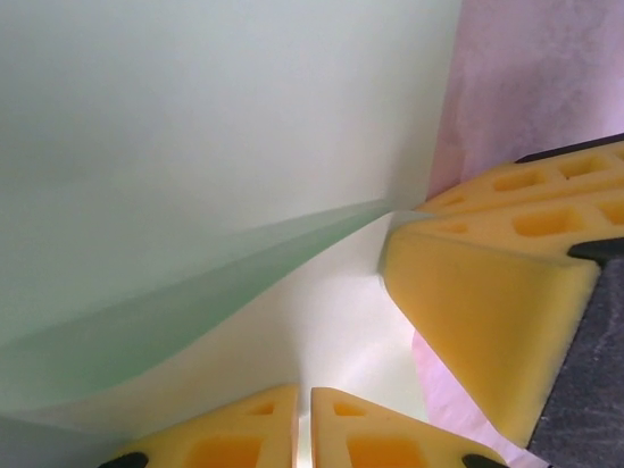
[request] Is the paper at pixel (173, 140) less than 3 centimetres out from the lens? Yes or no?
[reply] no
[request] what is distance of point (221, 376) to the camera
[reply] 7.8 centimetres
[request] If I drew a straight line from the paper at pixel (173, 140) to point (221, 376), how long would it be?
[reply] 4.2 centimetres
